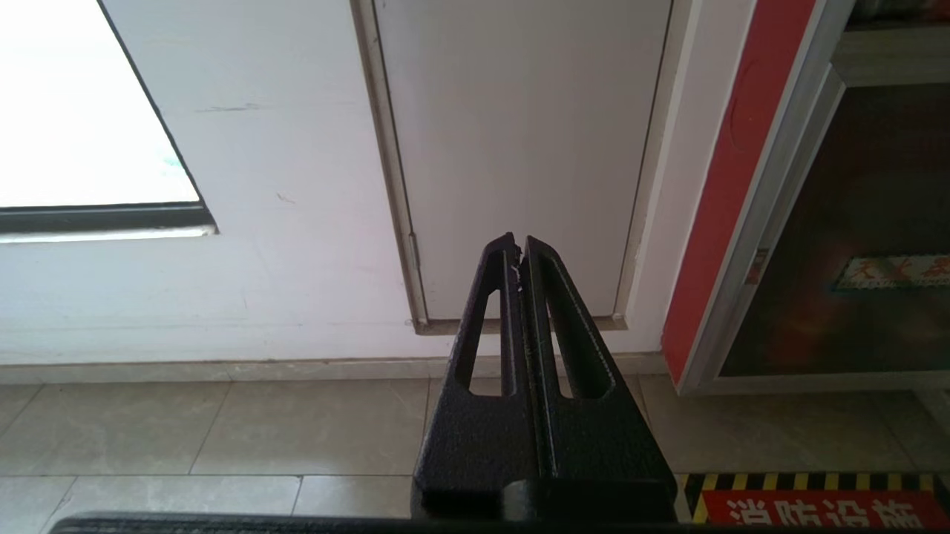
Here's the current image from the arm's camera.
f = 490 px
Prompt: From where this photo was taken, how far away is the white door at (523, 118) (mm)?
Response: It's about 949 millimetres away.

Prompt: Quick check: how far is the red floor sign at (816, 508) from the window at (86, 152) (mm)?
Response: Best guess: 1842 millimetres.

